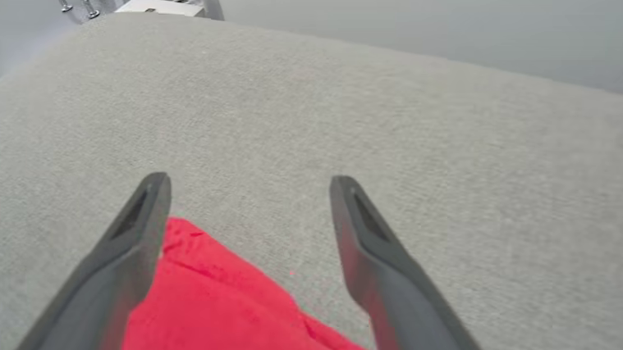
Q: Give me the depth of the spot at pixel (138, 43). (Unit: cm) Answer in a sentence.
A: The spot at pixel (138, 43) sits about 47.7 cm away.
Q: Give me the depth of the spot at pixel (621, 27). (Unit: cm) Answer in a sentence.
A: The spot at pixel (621, 27) sits about 49.0 cm away.
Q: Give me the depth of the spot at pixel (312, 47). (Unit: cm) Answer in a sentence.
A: The spot at pixel (312, 47) sits about 43.5 cm away.
